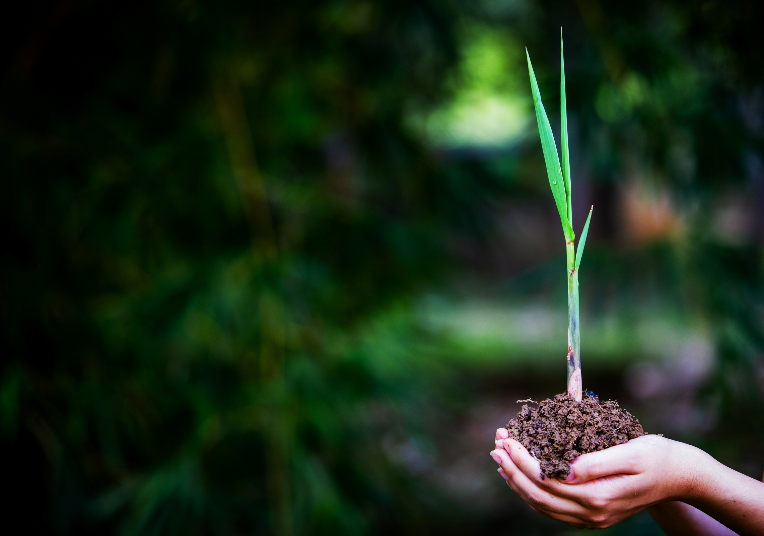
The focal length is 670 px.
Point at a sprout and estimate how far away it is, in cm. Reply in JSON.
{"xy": [565, 218], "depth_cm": 60.4}
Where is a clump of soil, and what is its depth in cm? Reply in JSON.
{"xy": [571, 429], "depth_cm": 58.7}
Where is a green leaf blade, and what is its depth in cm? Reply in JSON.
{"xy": [564, 132], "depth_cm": 60.3}
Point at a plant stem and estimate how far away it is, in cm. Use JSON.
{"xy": [572, 329], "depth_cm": 59.8}
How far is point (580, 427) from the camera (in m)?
0.588
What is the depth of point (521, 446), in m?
0.587
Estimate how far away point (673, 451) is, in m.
0.577
